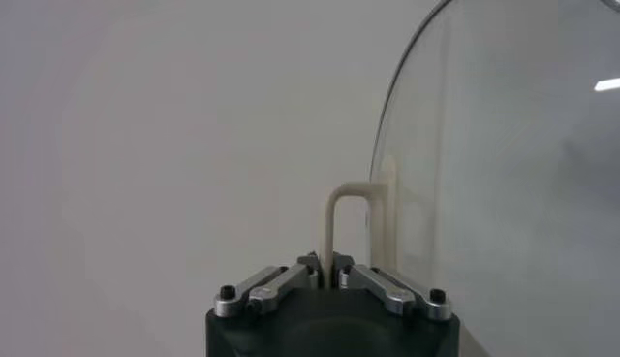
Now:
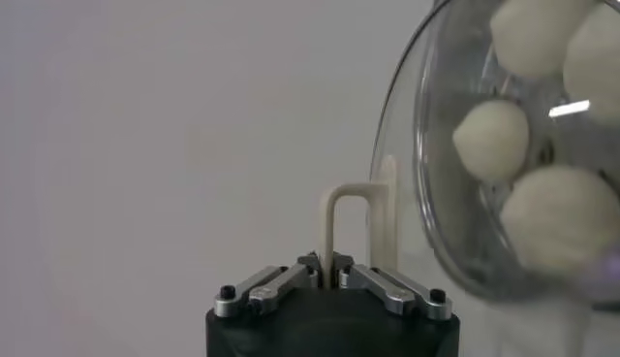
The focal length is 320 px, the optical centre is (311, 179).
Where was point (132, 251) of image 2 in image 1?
[85, 72]
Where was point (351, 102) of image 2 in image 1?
out of view
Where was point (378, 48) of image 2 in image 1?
out of view
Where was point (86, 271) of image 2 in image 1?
[43, 93]
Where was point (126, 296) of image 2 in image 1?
[85, 115]
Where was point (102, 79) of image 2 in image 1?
out of view
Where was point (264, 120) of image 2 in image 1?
out of view
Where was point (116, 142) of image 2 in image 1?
out of view
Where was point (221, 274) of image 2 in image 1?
[174, 88]
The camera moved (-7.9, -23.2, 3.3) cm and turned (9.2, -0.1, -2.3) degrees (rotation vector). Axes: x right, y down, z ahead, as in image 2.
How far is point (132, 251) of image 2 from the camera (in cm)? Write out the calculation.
Match in image 1: (85, 72)
Lens distortion: small
With the camera's turn undone = (85, 72) rotated by (-9.2, 0.1, 2.3) degrees = (98, 118)
Shift in y = 118 - 251 = -133 px
Pixels from centre = 118 - 179 = -61 px
Depth = (focal length × move down - pixels from centre × move ahead) / shift = (320 × (-23.2) - (-61) × 3.3) / (-133) = (-7424 - (-201.3)) / (-133) = -7222.7 / (-133) = 54.3 cm
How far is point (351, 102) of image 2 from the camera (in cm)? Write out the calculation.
Match in image 1: out of view, so can't triangulate
Estimated depth ≈ 54.5 cm
